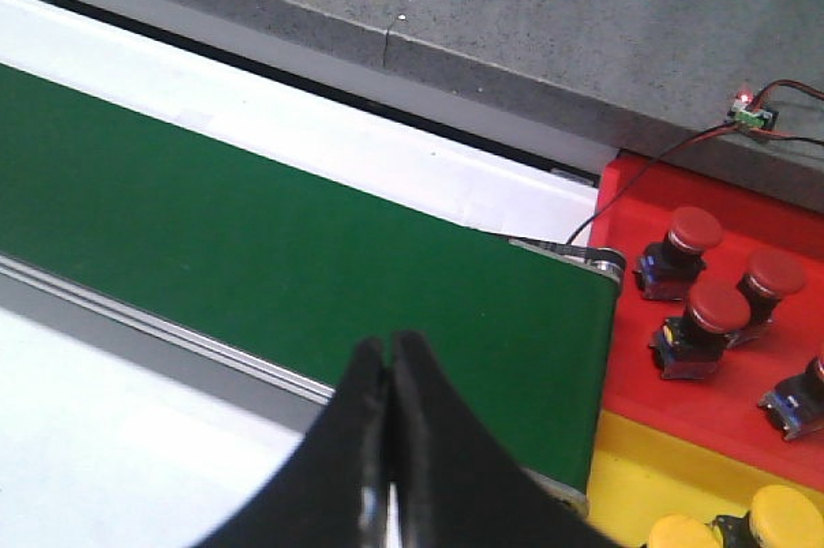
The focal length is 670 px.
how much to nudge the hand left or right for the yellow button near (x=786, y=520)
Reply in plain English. The side offset from the fingertips to the yellow button near (x=786, y=520) works out to 202 mm to the right.
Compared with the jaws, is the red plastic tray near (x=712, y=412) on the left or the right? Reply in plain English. For alignment with the red plastic tray near (x=712, y=412), the direction of travel is right.
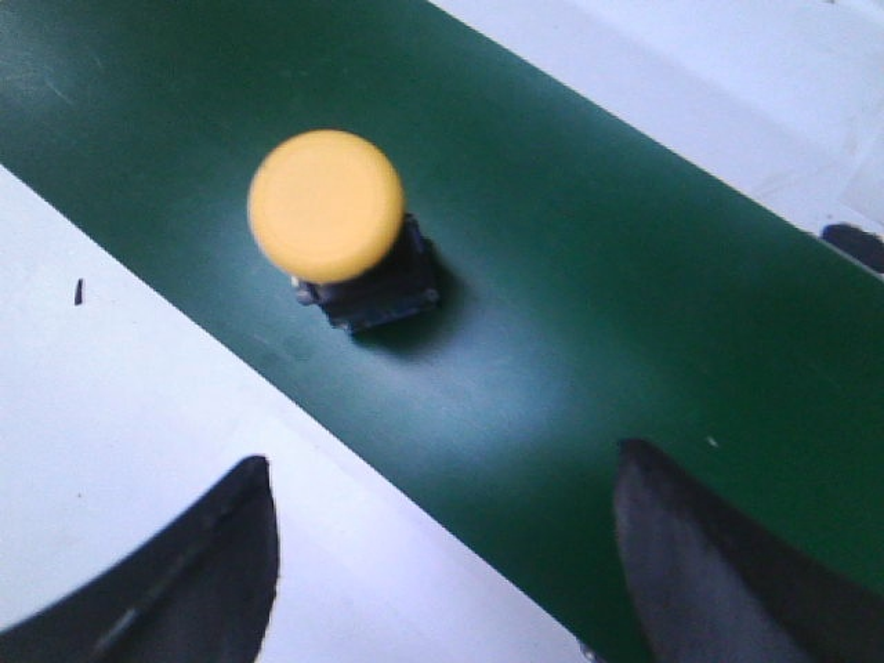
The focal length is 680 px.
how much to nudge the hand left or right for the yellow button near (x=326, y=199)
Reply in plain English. The side offset from the fingertips to the yellow button near (x=326, y=199) works out to 29 mm to the left.
